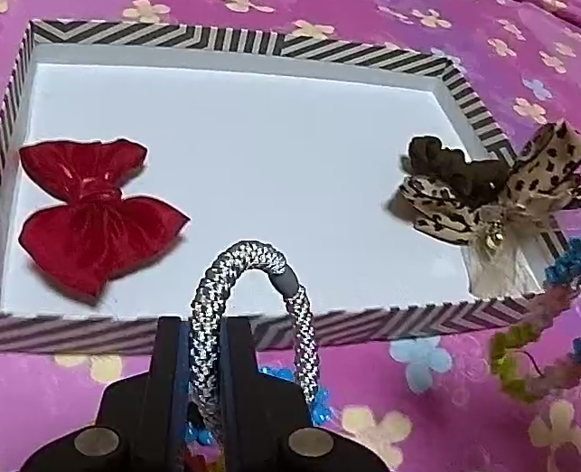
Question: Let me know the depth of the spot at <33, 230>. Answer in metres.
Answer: 0.226 metres

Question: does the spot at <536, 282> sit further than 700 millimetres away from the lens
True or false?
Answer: False

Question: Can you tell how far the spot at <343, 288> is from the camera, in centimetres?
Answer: 29.8 centimetres

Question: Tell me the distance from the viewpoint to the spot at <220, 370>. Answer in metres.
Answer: 0.106 metres

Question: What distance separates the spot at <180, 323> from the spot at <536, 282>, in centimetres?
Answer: 29.4 centimetres

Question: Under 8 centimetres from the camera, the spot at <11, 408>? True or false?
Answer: False

